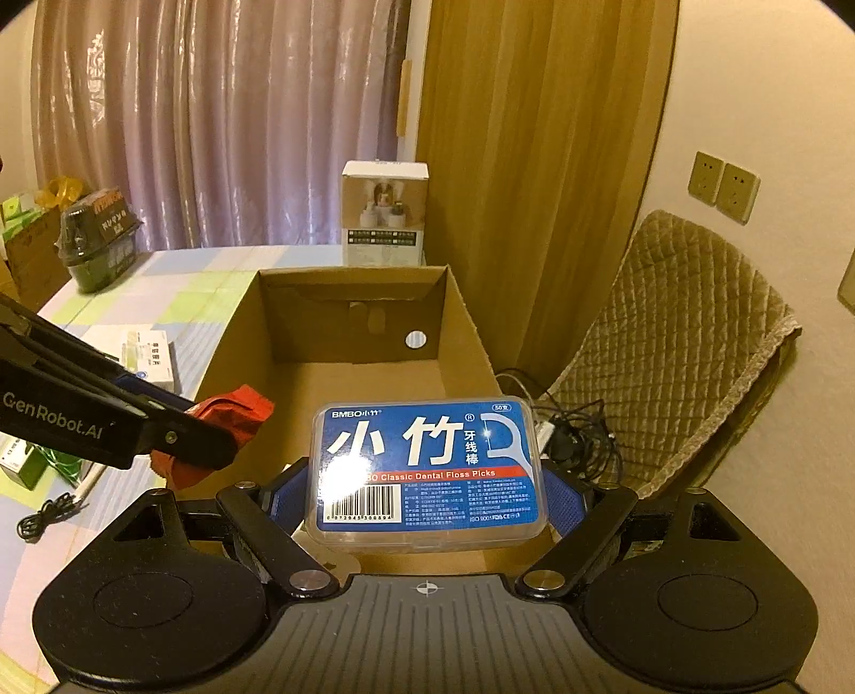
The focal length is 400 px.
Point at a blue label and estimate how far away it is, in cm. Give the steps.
Position in the image: (428, 465)
Endpoints: (319, 470), (531, 463)
Size in the image = √((531 − 319)² + (470 − 463)²) = 212 px
Physical size ≈ 6.7 cm
Depth = focal length × physical size ÷ size in the image = 400 × 6.7 ÷ 212 = 12.6 cm
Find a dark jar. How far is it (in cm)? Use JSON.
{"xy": [96, 241], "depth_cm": 51.9}
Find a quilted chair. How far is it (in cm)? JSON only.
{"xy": [684, 363], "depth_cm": 55.2}
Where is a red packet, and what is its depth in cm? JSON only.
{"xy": [230, 422], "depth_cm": 16.1}
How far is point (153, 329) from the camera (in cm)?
50.5
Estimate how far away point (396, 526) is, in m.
0.110
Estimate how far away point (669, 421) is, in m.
0.569
